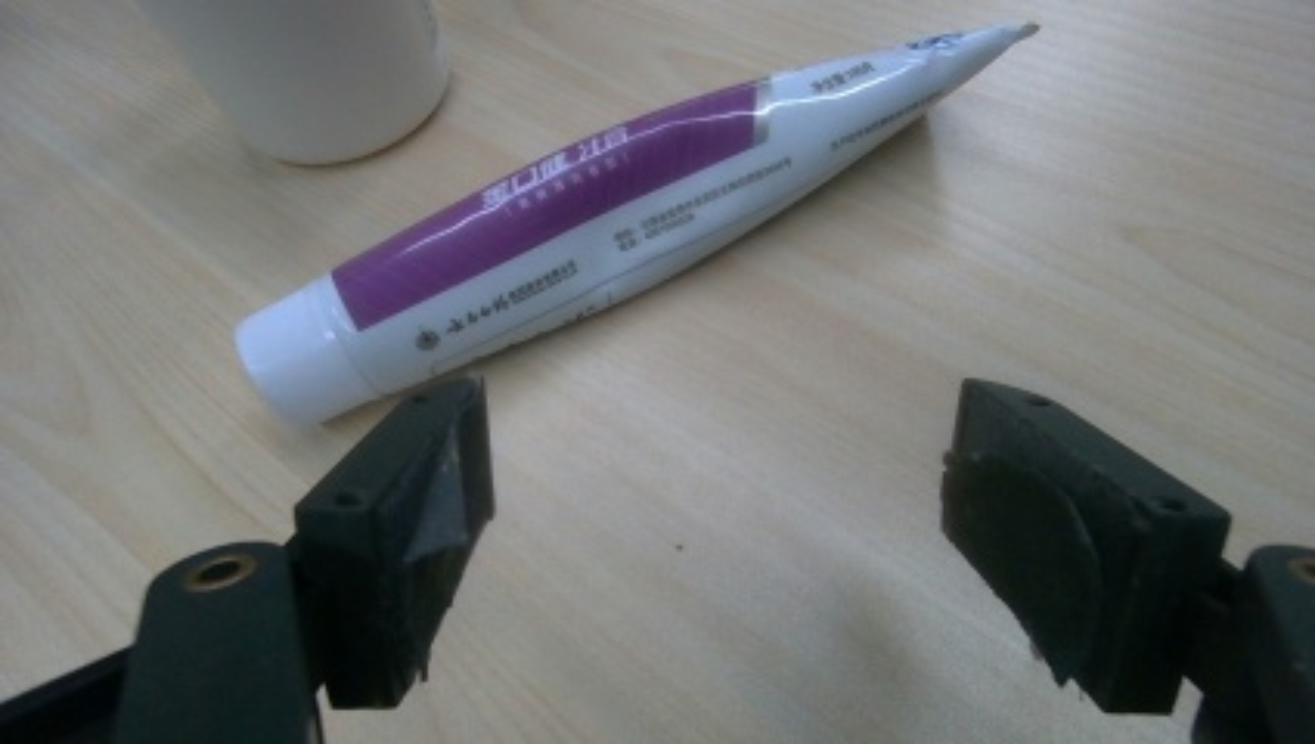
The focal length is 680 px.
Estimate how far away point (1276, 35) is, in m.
0.206
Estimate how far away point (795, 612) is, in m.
0.129
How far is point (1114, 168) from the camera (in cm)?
18.3
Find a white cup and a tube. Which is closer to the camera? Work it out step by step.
White cup: pixel (320, 69), depth: about 18.0 cm
Tube: pixel (606, 218), depth: about 15.3 cm
Comparison: 15.3 < 18.0
Closer to the camera: tube
